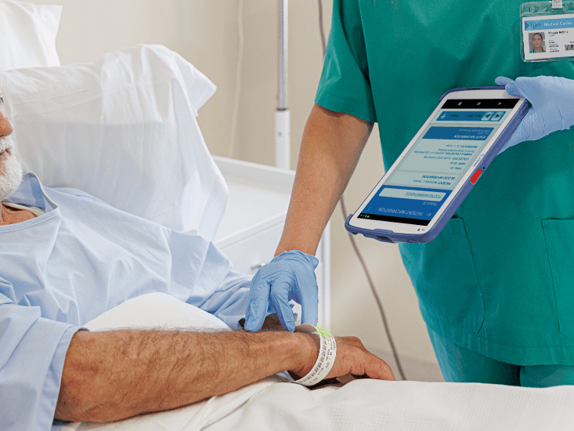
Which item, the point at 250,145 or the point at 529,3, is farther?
the point at 250,145

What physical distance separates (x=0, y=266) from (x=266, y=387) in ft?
1.47

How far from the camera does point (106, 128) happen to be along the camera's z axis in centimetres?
145

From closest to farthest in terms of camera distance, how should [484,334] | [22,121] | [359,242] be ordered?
1. [484,334]
2. [22,121]
3. [359,242]

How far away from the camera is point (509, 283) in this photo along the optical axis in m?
1.03

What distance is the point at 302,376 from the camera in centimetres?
107

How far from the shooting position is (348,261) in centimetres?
255

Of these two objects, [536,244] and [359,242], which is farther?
[359,242]

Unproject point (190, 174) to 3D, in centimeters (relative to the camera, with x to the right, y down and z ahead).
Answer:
(-21, -9, 158)

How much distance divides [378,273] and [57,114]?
53.6 inches

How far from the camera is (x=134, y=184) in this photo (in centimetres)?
150

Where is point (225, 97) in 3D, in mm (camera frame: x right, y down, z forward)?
(-207, -401, 2499)

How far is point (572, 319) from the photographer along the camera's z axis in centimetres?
100

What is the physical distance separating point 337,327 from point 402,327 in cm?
26

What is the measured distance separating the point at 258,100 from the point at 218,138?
0.62ft

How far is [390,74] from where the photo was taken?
106 centimetres

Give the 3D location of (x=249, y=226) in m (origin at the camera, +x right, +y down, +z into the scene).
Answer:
(-0.09, 0.03, 1.69)

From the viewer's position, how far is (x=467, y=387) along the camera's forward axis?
3.14 feet

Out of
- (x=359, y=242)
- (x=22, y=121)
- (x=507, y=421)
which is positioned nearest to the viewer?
(x=507, y=421)

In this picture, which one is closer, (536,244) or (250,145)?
(536,244)

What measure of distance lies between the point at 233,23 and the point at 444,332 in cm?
162

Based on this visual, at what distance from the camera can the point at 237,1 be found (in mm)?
2451

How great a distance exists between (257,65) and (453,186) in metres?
1.70
